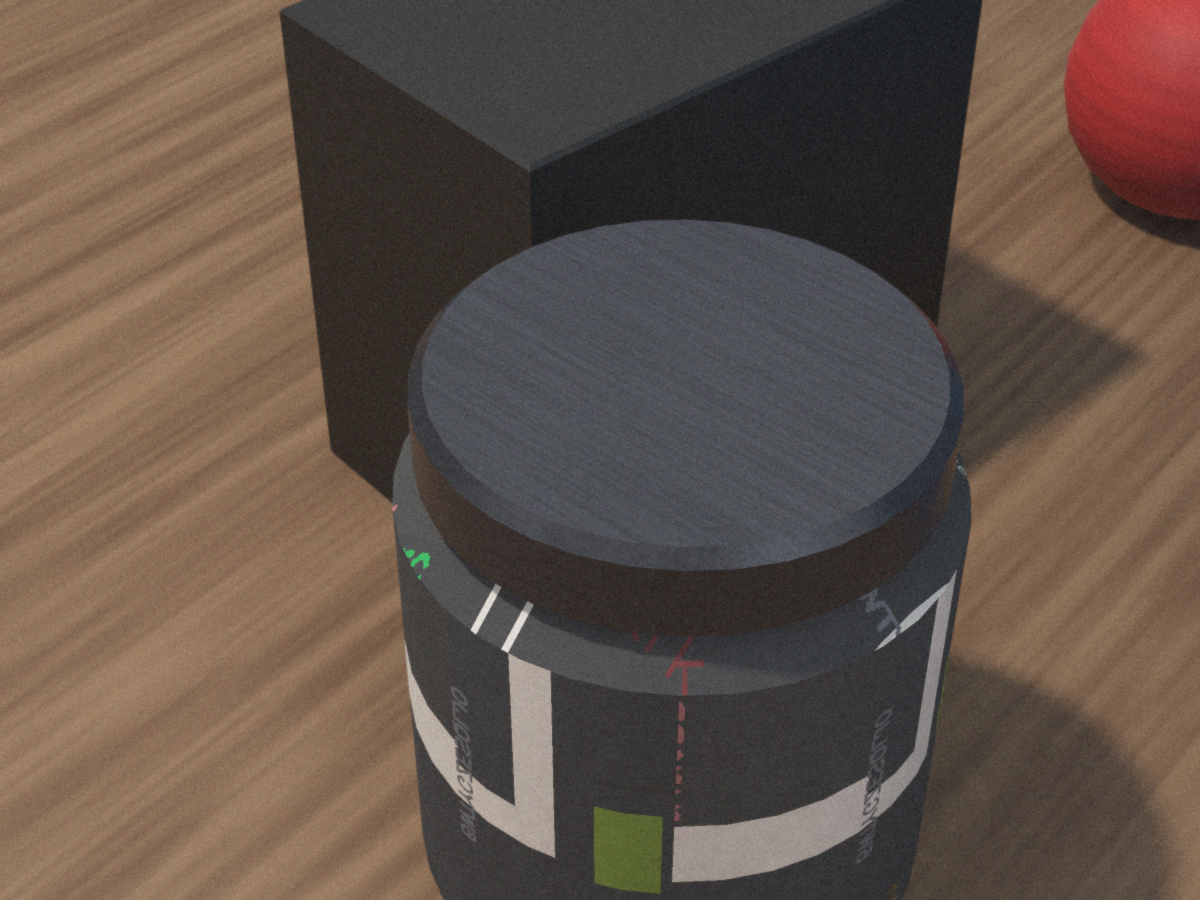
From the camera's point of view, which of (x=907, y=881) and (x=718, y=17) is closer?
(x=907, y=881)

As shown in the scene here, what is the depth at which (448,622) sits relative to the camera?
25.0 cm

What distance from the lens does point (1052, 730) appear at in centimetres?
33.3

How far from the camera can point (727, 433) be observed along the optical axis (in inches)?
9.63

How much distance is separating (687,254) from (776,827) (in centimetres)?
8.0

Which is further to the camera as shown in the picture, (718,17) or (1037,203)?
(1037,203)

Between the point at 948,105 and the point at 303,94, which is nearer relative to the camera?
the point at 303,94

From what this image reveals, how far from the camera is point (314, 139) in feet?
1.10

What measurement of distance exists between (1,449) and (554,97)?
0.499 feet

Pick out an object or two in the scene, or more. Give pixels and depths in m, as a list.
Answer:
- jar (678, 570): 0.229 m

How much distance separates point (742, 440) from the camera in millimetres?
243

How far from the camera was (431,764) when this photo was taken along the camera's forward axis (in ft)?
0.91

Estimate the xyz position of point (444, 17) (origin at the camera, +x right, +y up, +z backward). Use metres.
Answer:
(-0.026, 0.071, -0.322)

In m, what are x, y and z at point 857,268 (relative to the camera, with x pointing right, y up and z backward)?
(0.036, 0.025, -0.272)

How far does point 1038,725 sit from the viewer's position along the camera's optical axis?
0.33 meters

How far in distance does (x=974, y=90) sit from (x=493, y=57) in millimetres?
218

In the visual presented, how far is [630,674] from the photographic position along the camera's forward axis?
238 mm
